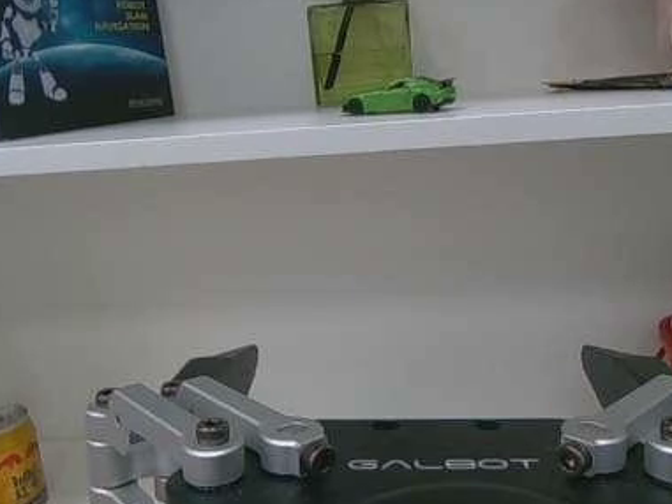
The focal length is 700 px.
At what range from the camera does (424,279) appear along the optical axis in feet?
2.283

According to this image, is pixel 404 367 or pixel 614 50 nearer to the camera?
pixel 614 50

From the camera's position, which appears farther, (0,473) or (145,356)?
(145,356)

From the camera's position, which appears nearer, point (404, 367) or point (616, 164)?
point (616, 164)

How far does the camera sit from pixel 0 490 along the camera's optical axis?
64.3cm

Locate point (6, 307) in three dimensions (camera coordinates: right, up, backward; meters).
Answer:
(-0.345, -0.057, -0.761)

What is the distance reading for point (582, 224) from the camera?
0.661 m

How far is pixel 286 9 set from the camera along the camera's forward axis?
640 millimetres

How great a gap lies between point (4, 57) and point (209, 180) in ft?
0.758

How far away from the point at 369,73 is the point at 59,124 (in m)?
0.259

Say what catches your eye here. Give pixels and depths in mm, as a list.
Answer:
- green reed diffuser [360, 39]: 602 mm
- tiny green toy car [399, 96]: 466 mm

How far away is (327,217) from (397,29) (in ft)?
0.650

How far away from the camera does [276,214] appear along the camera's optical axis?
0.696m

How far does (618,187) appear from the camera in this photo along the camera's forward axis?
64.7cm

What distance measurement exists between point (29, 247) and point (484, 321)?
47.3cm

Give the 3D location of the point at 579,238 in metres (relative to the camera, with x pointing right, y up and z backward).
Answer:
(0.238, 0.013, -0.665)

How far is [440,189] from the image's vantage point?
669 mm

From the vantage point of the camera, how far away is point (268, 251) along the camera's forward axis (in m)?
0.708
